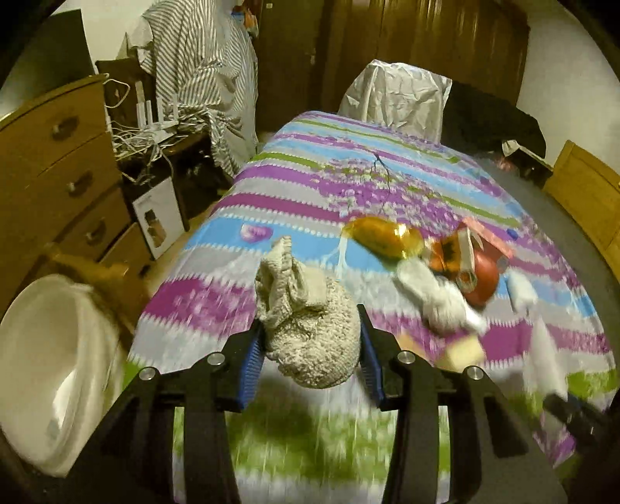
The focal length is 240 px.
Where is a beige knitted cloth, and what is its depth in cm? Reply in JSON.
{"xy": [306, 322], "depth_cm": 9.0}
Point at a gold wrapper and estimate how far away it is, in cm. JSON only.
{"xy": [384, 237], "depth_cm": 29.7}
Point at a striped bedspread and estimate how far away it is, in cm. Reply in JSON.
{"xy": [349, 186], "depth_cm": 46.2}
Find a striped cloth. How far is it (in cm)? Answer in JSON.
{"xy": [202, 78], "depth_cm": 87.1}
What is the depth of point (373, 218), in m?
0.32
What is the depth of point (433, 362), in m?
0.20
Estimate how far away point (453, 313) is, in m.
0.21
